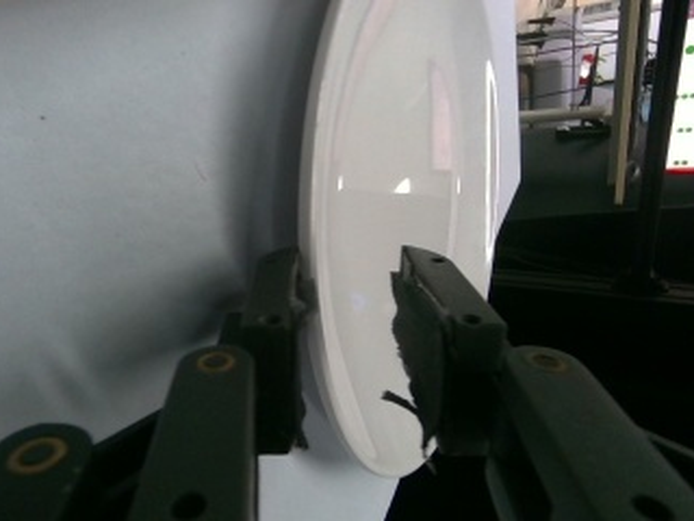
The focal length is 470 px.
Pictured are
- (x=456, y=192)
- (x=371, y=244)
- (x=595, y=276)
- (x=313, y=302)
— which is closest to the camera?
(x=313, y=302)

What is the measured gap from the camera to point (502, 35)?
342mm

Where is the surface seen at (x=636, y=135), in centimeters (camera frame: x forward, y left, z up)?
(137.0, -80.1, 34.7)

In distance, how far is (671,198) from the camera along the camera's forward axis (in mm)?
1322

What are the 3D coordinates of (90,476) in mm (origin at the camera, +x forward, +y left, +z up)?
(49, 28, -24)

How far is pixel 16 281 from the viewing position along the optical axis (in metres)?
0.067

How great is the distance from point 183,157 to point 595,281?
1418 millimetres

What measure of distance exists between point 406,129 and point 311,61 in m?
0.072

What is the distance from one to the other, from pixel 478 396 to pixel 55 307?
69mm

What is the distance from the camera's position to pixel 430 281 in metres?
0.087

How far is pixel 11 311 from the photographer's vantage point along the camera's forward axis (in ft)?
0.221

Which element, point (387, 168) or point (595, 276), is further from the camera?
point (595, 276)

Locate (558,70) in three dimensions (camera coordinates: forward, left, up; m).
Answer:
(3.163, -1.365, 1.234)

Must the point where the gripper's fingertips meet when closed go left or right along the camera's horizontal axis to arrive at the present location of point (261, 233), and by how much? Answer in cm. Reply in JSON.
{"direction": "left", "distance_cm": 2.0}

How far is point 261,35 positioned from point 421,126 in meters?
0.103

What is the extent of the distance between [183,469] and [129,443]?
0.053 feet

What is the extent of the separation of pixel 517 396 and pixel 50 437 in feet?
0.191

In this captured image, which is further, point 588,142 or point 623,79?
point 588,142

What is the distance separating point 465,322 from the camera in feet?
0.243

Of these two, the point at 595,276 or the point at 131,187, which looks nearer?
the point at 131,187

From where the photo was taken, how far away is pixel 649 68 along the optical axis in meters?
1.263

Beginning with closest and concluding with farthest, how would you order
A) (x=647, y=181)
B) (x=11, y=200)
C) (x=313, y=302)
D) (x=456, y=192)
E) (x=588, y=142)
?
(x=11, y=200)
(x=313, y=302)
(x=456, y=192)
(x=647, y=181)
(x=588, y=142)

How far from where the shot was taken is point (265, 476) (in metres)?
0.128

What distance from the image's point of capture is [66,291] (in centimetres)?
7.5

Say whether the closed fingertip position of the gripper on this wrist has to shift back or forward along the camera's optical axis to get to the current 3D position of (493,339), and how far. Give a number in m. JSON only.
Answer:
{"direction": "back", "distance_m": 0.040}

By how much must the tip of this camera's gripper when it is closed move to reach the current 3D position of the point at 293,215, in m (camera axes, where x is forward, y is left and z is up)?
(0.017, 0.015, 0.019)

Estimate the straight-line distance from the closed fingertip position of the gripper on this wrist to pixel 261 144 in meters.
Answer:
0.041
